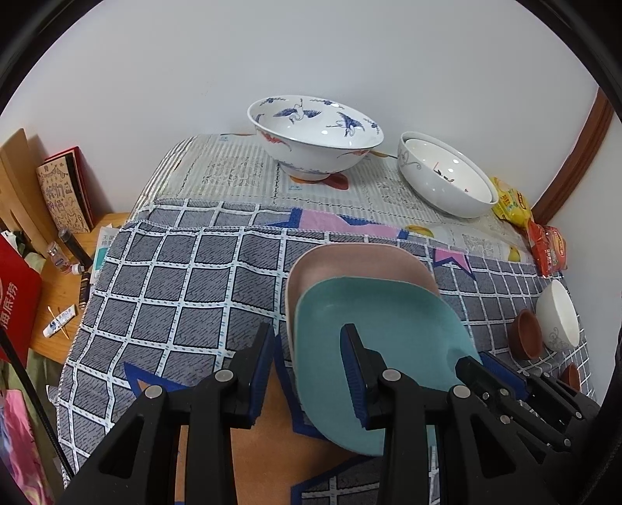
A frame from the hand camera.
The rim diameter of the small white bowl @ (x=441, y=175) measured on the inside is 189 mm.
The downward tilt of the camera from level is 49 degrees.
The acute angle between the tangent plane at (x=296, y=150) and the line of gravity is 24 degrees.
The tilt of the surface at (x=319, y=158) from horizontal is 66 degrees.
